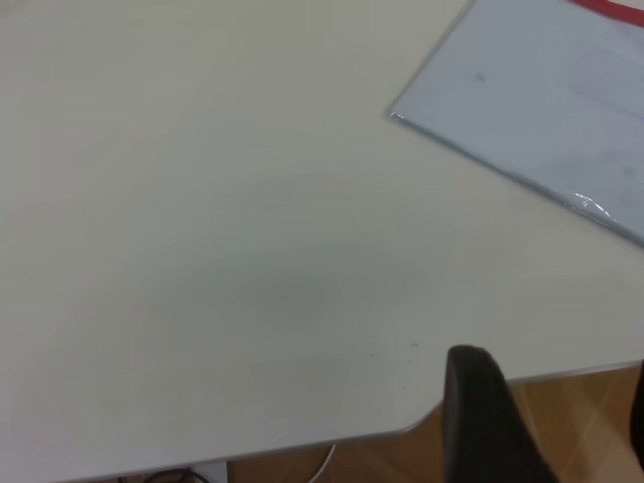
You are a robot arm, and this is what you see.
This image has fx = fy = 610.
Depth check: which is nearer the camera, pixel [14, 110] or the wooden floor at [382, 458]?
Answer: It's pixel [14, 110].
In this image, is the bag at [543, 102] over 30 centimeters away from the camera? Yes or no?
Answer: Yes.
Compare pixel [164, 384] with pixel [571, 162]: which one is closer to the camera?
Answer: I'd say pixel [164, 384].
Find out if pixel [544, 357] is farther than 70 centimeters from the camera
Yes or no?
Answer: No.
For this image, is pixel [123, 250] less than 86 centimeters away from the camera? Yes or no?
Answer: Yes.
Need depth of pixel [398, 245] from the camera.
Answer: It's about 51.0 centimeters away.
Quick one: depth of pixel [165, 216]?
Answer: Around 51.6 centimeters.
